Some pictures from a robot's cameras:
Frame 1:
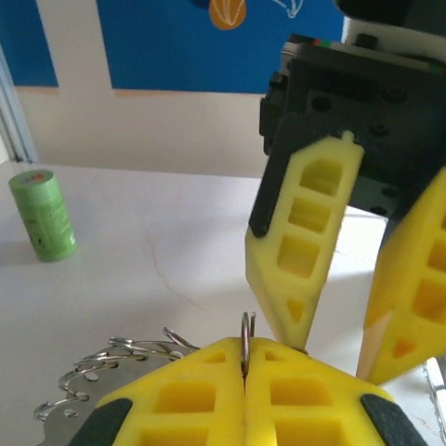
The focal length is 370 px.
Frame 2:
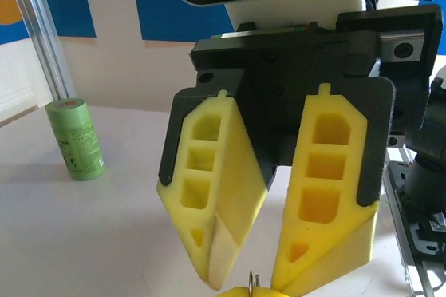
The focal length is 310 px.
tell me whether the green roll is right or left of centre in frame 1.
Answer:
left
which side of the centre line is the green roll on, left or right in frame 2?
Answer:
left
